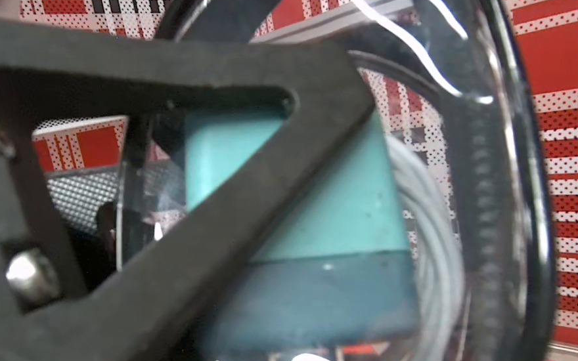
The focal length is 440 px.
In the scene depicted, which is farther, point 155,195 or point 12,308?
point 155,195

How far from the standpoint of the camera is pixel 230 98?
8.2 cm

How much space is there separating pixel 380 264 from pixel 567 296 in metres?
0.68

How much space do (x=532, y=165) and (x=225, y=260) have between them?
0.06 metres

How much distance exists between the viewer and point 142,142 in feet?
0.29

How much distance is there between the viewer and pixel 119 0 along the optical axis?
2.429 feet

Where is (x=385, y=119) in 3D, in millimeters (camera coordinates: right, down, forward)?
(19, -11, 97)

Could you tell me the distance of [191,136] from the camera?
8.4cm

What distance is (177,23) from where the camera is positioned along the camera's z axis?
0.326 ft

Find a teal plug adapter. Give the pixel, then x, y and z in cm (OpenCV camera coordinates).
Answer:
[335, 212], at (0.8, 0.6, 8.4)

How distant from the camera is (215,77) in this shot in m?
0.08

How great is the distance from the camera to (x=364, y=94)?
87 mm

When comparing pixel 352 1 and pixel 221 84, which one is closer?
pixel 221 84

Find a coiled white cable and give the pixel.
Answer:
(433, 265)

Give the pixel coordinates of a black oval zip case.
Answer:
(512, 186)

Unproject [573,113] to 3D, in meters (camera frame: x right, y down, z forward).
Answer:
(0.336, -0.070, 0.593)

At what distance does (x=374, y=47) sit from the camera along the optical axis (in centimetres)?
9.8

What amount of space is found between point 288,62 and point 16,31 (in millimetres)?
46
